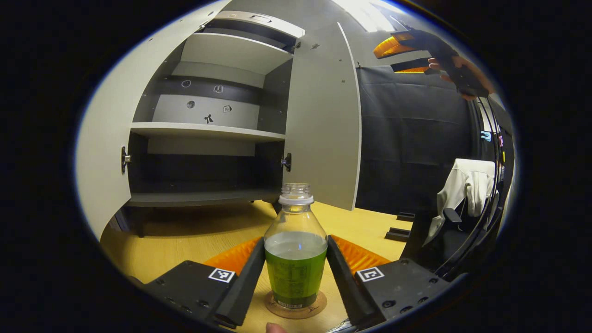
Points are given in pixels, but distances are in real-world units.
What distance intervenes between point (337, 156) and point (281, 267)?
28.2 cm

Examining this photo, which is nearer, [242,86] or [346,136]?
[346,136]

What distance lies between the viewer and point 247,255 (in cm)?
9.8

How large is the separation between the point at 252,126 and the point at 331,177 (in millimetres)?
523

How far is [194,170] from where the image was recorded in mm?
497

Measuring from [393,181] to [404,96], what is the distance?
828 mm

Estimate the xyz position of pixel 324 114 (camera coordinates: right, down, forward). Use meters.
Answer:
(0.075, -0.156, 0.352)

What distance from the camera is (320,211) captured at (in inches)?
24.78

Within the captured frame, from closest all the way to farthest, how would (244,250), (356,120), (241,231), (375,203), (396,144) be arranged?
1. (244,250)
2. (356,120)
3. (241,231)
4. (396,144)
5. (375,203)

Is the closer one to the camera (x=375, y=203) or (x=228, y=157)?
(x=228, y=157)

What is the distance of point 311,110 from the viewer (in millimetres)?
386

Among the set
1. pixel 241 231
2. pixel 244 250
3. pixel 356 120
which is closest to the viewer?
pixel 244 250

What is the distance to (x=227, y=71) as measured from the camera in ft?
1.739

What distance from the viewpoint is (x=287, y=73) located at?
19.78 inches

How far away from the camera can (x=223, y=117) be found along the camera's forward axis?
1.898ft

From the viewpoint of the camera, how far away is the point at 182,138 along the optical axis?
446 millimetres

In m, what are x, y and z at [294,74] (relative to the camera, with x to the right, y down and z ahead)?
(-0.001, -0.397, 0.450)

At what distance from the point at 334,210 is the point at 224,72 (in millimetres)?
934

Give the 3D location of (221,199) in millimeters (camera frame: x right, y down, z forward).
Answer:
(-184, 88, 328)

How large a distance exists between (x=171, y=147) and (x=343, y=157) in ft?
1.964

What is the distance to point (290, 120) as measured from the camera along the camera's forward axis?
0.457 m

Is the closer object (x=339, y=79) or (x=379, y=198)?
(x=339, y=79)

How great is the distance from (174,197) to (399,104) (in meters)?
1.491
